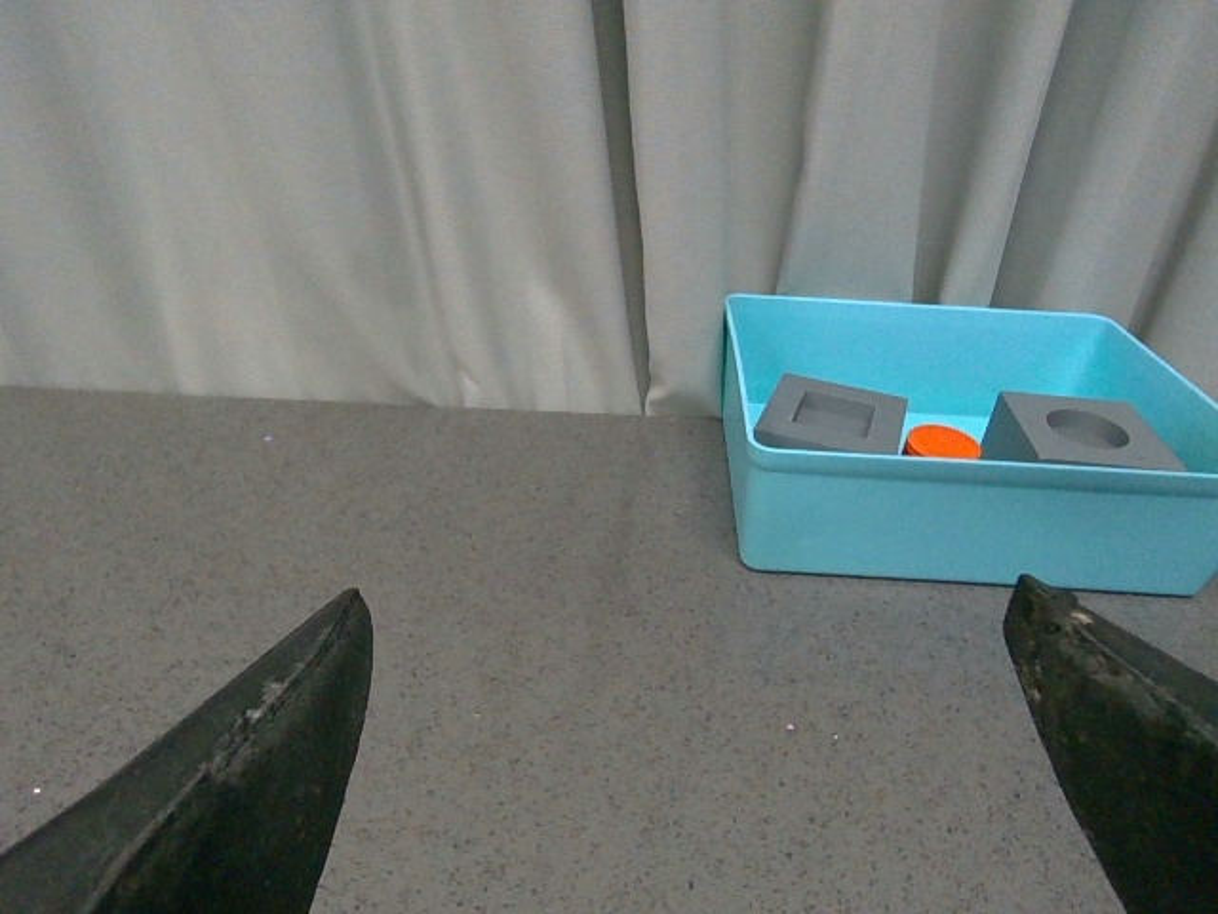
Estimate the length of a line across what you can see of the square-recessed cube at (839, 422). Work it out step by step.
Actual size ~ 8.9 cm
Opposite edges: (766, 407), (901, 435)
Size in pixels = sqrt((901 - 766)**2 + (435 - 407)**2) = 138 px
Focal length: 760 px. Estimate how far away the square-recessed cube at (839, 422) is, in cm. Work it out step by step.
Depth = focal length * actual size / size in pixels = 760 * 8.9 / 138 = 49.0 cm
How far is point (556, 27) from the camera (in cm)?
50.9
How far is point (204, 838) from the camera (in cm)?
6.4
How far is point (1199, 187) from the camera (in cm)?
58.9
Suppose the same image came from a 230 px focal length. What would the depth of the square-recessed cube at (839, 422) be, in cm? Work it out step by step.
Depth = focal length * actual size / size in pixels = 230 * 8.9 / 138 = 14.8 cm
